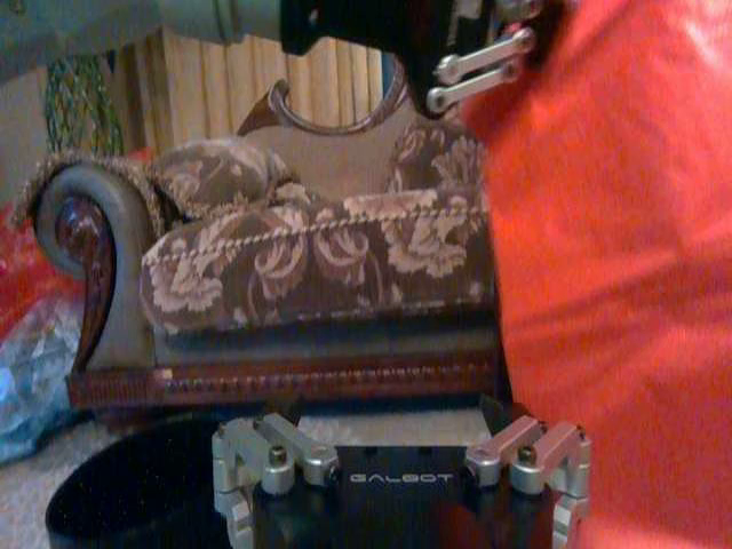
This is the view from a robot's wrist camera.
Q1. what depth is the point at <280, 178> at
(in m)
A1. Depth: 1.60 m.

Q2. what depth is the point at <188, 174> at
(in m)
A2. Depth: 1.05 m.

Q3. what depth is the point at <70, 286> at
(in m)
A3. Depth: 1.14 m.

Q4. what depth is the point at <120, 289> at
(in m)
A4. Depth: 1.02 m.

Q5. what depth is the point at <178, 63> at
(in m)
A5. Depth: 2.37 m.

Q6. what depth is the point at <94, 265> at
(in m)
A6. Depth: 1.01 m.

